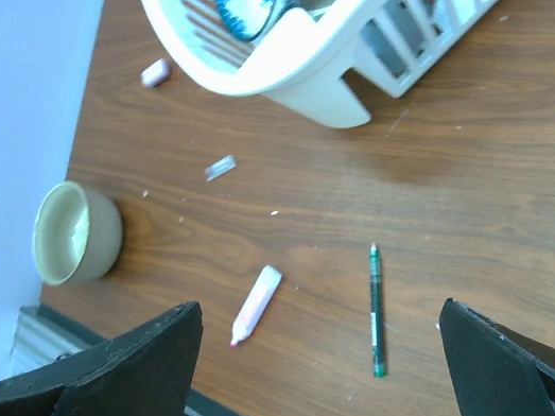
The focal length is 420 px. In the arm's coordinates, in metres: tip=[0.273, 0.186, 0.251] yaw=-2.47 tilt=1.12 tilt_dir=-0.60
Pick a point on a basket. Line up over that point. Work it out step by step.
Basket: pixel (389, 40)
Where the gripper would land: (468, 320)
Gap right in the picture ≈ -0.021 m
Gap up in the picture ≈ 0.200 m
Picture right, in the arm's axes = (cos(yaw), sin(yaw)) = (cos(-2.47), sin(-2.47)) = (-0.783, -0.622)
Picture up, in the arm's axes = (-sin(yaw), cos(yaw)) = (0.622, -0.783)
Move = gap right × picture right + gap up × picture up = -0.021 × (-0.783, -0.622) + 0.200 × (0.622, -0.783) = (0.141, -0.144) m
Goal = tip + move = (0.273, 0.186) + (0.141, -0.144) = (0.414, 0.042) m
Length of the move = √(0.141² + (-0.144)²) = 0.202 m
Already lined up (within 0.02 m)? 0.202 ≥ 0.02, so no
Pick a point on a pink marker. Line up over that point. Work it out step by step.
Pink marker: pixel (269, 279)
Where the gripper would land: (468, 320)
Gap right in the picture ≈ -0.197 m
Gap up in the picture ≈ 0.044 m
Picture right, in the arm's axes = (cos(yaw), sin(yaw)) = (cos(-2.47), sin(-2.47)) = (-0.783, -0.622)
Picture up, in the arm's axes = (-sin(yaw), cos(yaw)) = (0.622, -0.783)
Move = gap right × picture right + gap up × picture up = -0.197 × (-0.783, -0.622) + 0.044 × (0.622, -0.783) = (0.182, 0.088) m
Goal = tip + move = (0.273, 0.186) + (0.182, 0.088) = (0.455, 0.274) m
Length of the move = √(0.182² + 0.088²) = 0.202 m
Already lined up (within 0.02 m)? 0.202 ≥ 0.02, so no
